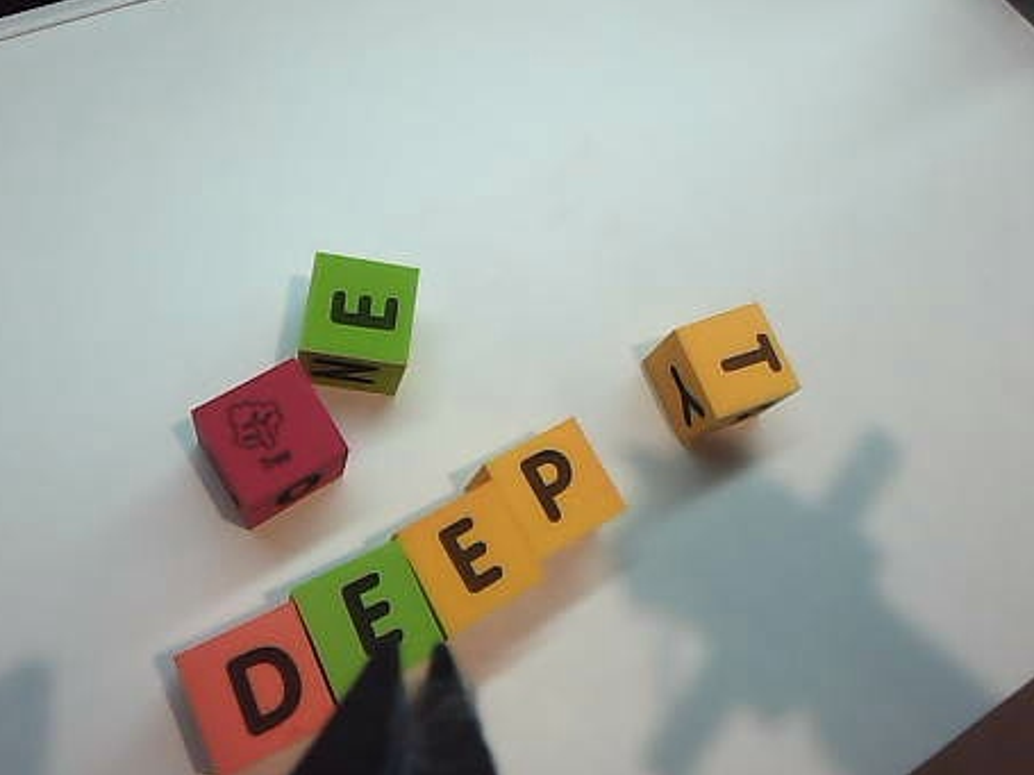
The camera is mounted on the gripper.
Question: Rotate this image 180 degrees: would the red block seen at (269, 432) then appear lower than the orange block seen at (253, 682)?
Answer: yes

Question: If the image is read out row by row starting from the top, is the red block seen at (269, 432) reached before the lime-green block seen at (364, 603)?
Answer: yes

Question: With pixel x increasing to the right, is the yellow cube seen at (716, 371)'s x-coordinate minus the image centre's x positive or negative?
Answer: positive

Question: Does the orange block seen at (253, 682) appear somewhere other than left of the photo's centre?
Answer: no

Question: The arm nudges the yellow cube seen at (716, 371) directly toward the red block seen at (269, 432). In which image direction does the yellow cube seen at (716, 371) move, left or right?
Answer: left

